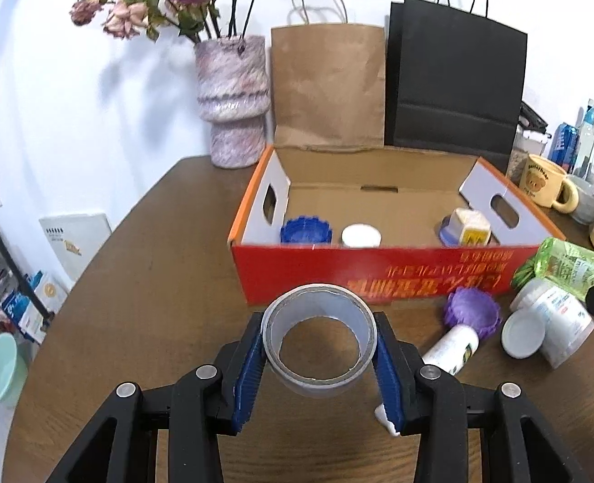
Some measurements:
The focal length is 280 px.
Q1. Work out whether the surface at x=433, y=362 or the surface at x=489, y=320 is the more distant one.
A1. the surface at x=489, y=320

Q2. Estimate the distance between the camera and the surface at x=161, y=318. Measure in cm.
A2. around 23.3 cm

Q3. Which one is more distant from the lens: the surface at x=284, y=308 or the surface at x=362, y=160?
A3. the surface at x=362, y=160

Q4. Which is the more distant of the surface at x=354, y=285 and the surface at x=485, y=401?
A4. the surface at x=354, y=285

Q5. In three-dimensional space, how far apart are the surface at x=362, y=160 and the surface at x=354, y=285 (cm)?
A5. around 22.8 cm

